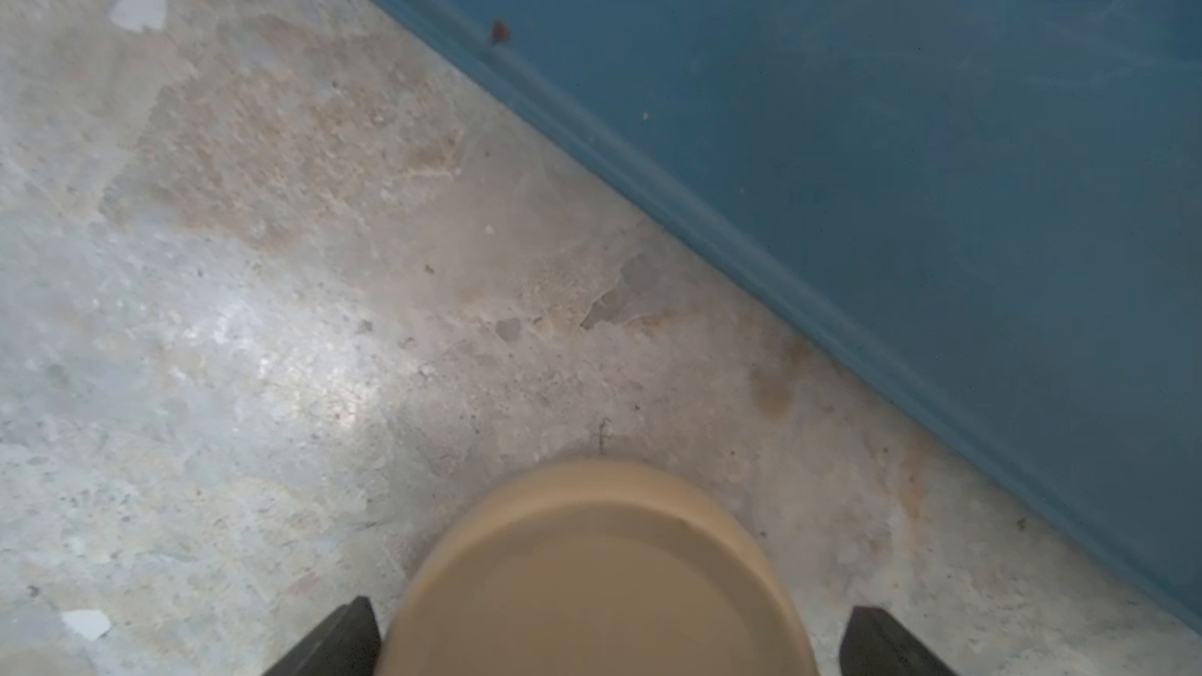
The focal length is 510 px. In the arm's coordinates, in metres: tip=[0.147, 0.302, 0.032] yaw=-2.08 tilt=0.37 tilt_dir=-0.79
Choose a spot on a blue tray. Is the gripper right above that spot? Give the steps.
Blue tray: at (1000, 153)
Where the gripper would land: (600, 566)
Error right in the image ~ 0.083 m
Error up in the image ~ 0.085 m
Image right, in the arm's axes = (cos(yaw), sin(yaw)) = (cos(-2.08), sin(-2.08)) = (-0.487, -0.873)
Image up, in the arm's axes = (-sin(yaw), cos(yaw)) = (0.873, -0.487)
Move = error right * image right + error up * image up = 0.083 * (-0.487, -0.873) + 0.085 * (0.873, -0.487) = (0.034, -0.114) m
New position = tip + move = (0.147, 0.302) + (0.034, -0.114) = (0.181, 0.188) m
Distance to move = sqrt(0.034**2 + (-0.114)**2) = 0.119 m
Lined up (within 0.02 m)? 0.119 >= 0.02, so no
